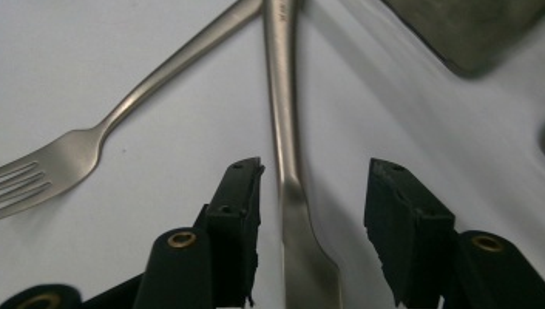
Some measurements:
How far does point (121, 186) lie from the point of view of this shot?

13.8cm.

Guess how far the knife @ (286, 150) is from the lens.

I'd estimate 13.4cm.

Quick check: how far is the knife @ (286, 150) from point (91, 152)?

Around 8.2cm, point to point.

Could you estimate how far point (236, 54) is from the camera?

Roughly 14.8cm from the viewpoint.

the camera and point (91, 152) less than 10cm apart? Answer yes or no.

No.

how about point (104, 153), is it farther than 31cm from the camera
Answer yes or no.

No.

